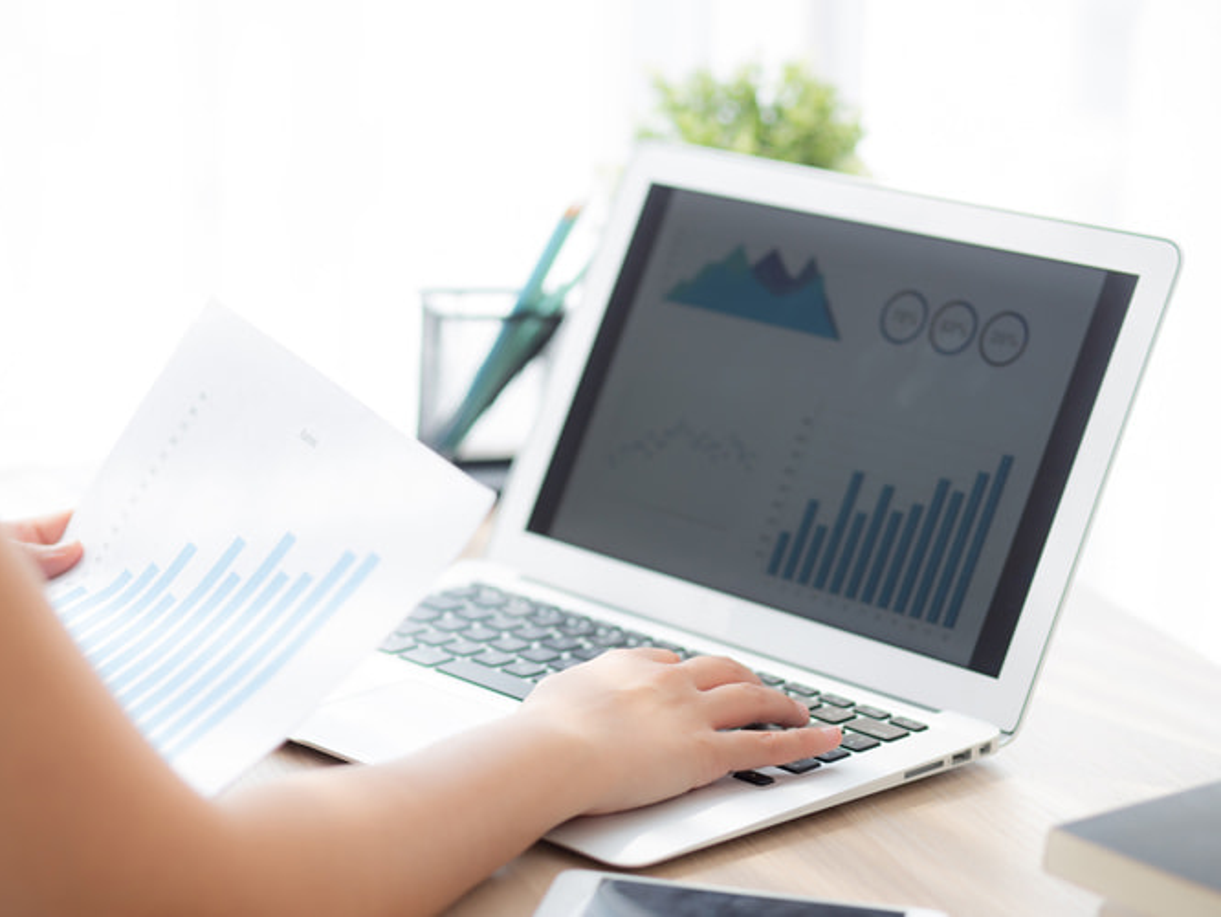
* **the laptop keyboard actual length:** 9.8 inches
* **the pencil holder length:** 4.5 inches
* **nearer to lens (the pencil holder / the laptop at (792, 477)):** the laptop
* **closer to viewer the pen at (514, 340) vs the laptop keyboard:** the laptop keyboard
